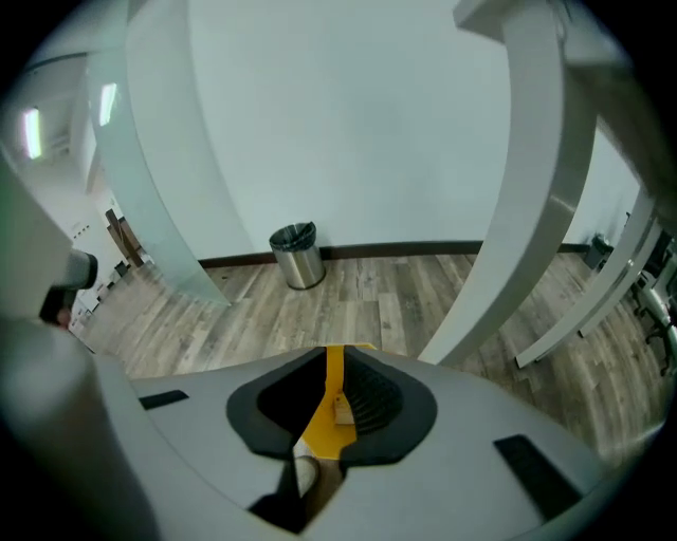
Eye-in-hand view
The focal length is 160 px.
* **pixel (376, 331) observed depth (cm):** 63
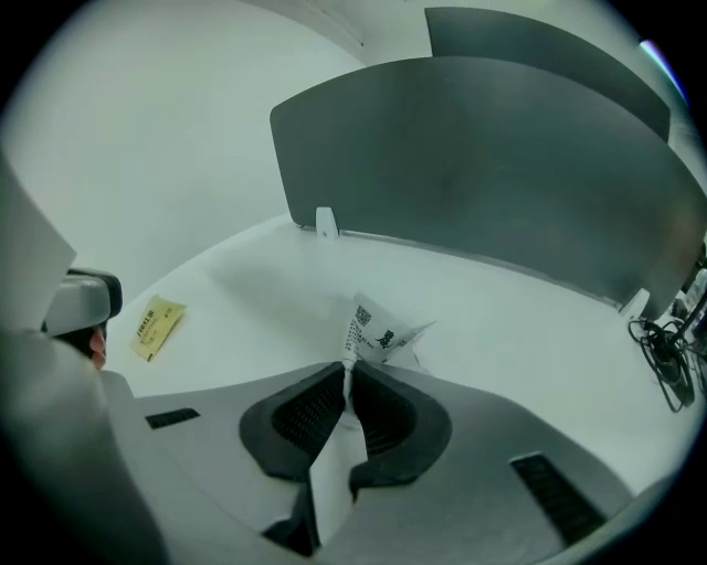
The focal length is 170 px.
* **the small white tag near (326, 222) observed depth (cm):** 29
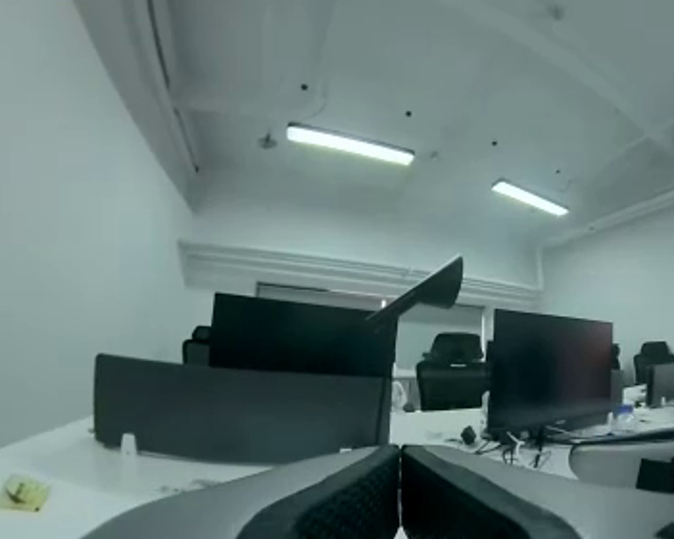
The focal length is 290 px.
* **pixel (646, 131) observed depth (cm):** 188
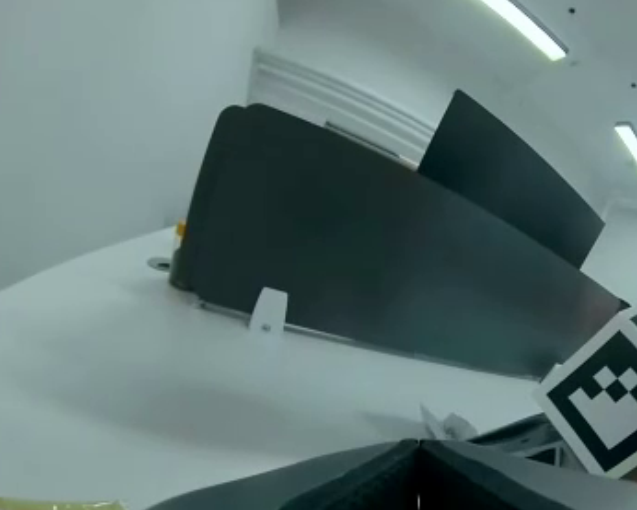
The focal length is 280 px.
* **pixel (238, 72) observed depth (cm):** 242
